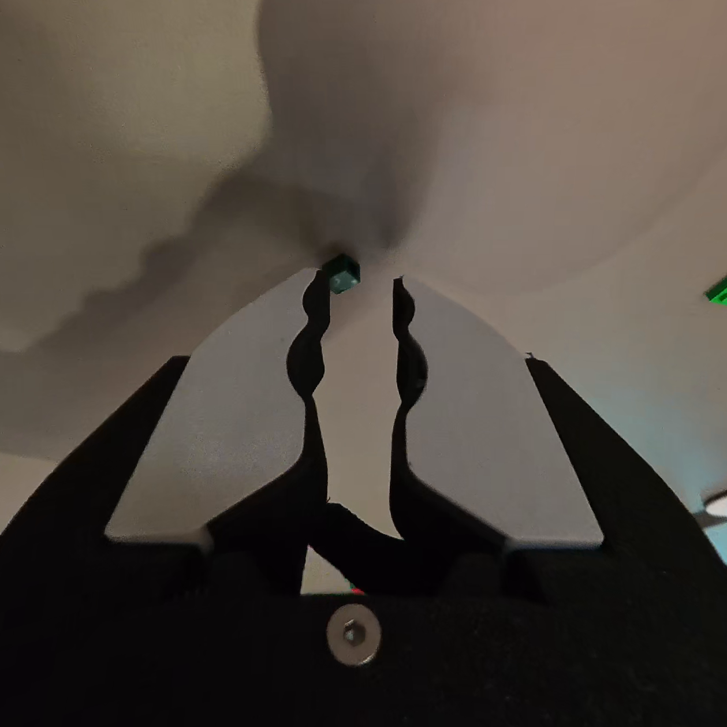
Operator: From where the camera stands, is point 584,561 or point 625,230 closer?
Robot: point 584,561
Operator: Which is the more distant of point 404,513 and point 515,293?
Robot: point 515,293
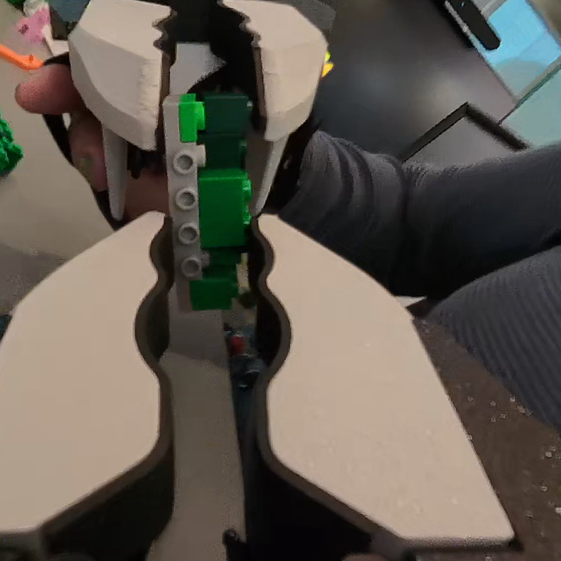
Operator: From where the camera stands, is point 67,400 or the small green-and-grey plastic lego sub-assembly at pixel 204,207 closer?
Robot: point 67,400
Operator: Which is the more distant of point 315,188 and point 456,317?
Robot: point 315,188
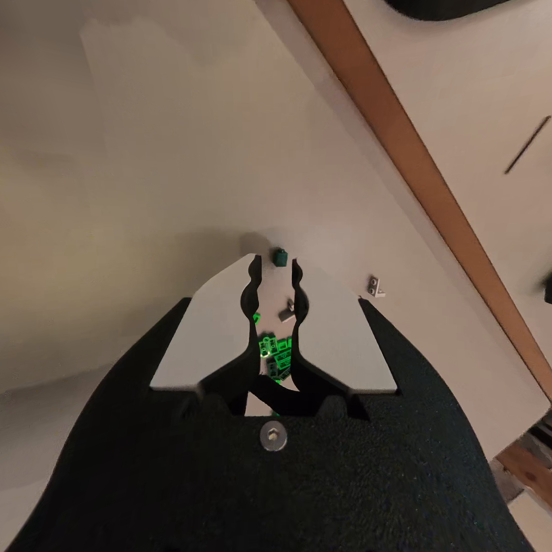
Operator: From where the camera stands, is point 318,402 or point 327,262 closer?
Robot: point 318,402
